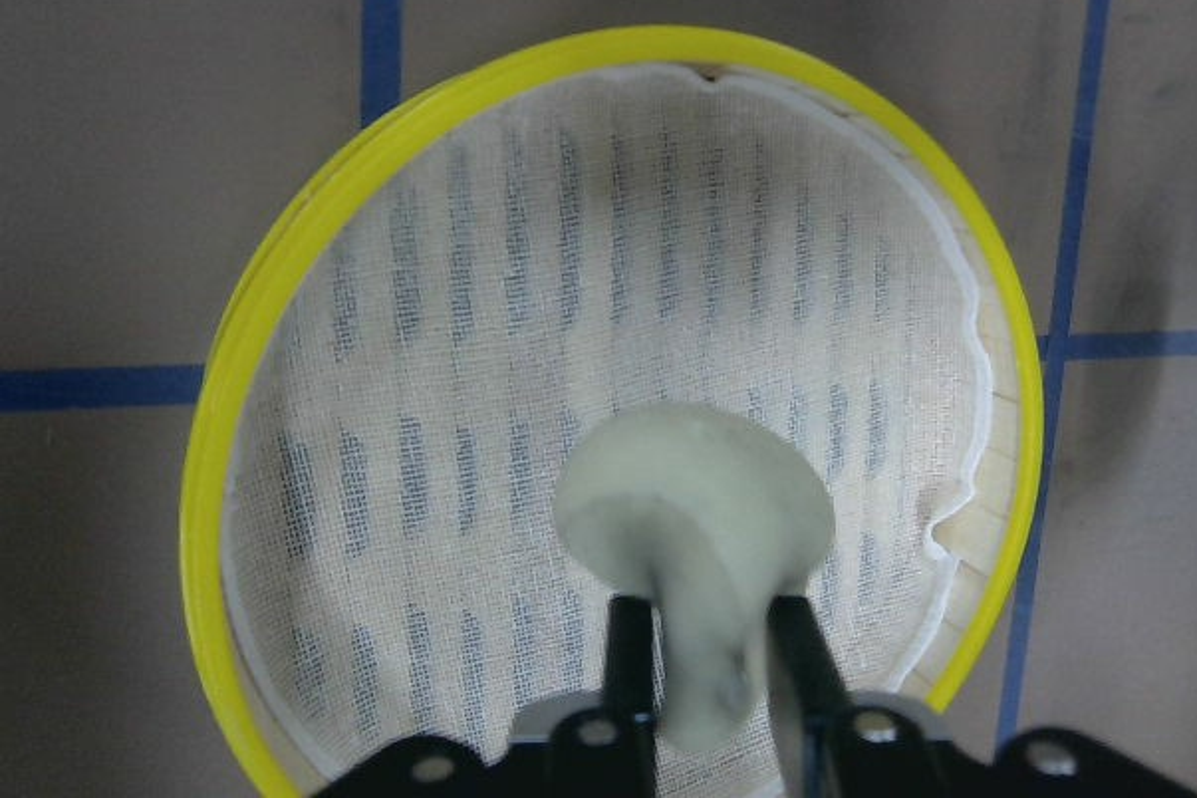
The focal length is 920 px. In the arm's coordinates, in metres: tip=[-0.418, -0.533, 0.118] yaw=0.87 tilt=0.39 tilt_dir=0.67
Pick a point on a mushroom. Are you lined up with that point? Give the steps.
Mushroom: at (697, 531)
Where the gripper would land: (711, 654)
Error right in the image ≈ -0.001 m
Error up in the image ≈ 0.021 m
Image right, in the arm's axes = (cos(yaw), sin(yaw)) = (cos(0.87), sin(0.87)) = (0.645, 0.764)
Image up, in the arm's axes = (-sin(yaw), cos(yaw)) = (-0.764, 0.645)
Move = error right × image right + error up × image up = -0.001 × (0.645, 0.764) + 0.021 × (-0.764, 0.645) = (-0.017, 0.013) m
Target = tip + move = (-0.418, -0.533) + (-0.017, 0.013) = (-0.435, -0.520) m
Distance to move = √((-0.017)² + 0.013²) = 0.021 m
Lined up (within 0.02 m)? 0.021 ≥ 0.02, so no
